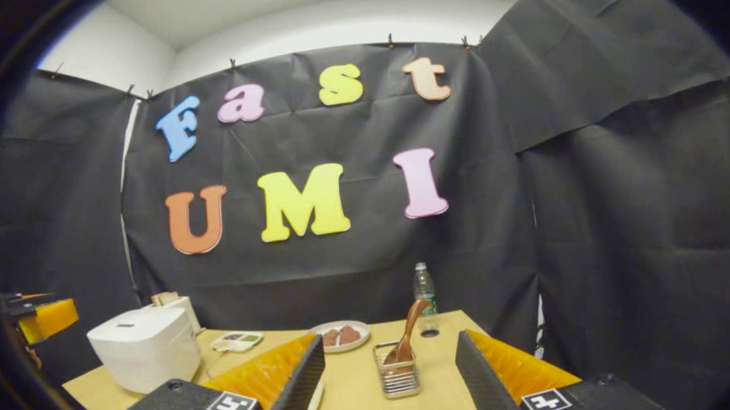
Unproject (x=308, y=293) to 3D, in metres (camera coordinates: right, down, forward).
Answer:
(-0.218, 0.376, 0.959)

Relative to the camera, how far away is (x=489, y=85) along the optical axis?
1.066 metres

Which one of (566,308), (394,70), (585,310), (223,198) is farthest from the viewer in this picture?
(394,70)

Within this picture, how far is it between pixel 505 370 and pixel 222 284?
3.614ft

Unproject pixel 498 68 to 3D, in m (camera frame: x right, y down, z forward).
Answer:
(0.600, -0.750, 1.000)

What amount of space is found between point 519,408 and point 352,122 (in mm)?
1177

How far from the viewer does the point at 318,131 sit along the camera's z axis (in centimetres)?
111.8

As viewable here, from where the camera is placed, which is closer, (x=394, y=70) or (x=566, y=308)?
(x=566, y=308)

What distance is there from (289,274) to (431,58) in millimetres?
1310

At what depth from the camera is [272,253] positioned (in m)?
1.002

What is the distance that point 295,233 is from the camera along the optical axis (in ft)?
3.376

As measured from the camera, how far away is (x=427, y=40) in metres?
1.207

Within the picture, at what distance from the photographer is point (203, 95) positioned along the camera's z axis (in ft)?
3.597

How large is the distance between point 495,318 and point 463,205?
1.745 ft

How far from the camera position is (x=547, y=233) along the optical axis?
850mm

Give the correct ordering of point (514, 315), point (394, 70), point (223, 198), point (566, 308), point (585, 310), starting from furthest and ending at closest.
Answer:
1. point (394, 70)
2. point (223, 198)
3. point (514, 315)
4. point (566, 308)
5. point (585, 310)

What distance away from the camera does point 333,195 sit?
1.060 m

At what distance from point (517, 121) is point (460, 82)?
0.332 m

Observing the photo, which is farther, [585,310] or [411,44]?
[411,44]

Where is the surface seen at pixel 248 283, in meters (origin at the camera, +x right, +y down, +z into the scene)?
(-0.470, 0.340, 0.958)

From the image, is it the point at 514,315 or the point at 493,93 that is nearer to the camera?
the point at 514,315

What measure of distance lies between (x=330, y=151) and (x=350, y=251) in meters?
0.471

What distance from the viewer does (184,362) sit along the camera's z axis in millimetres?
430
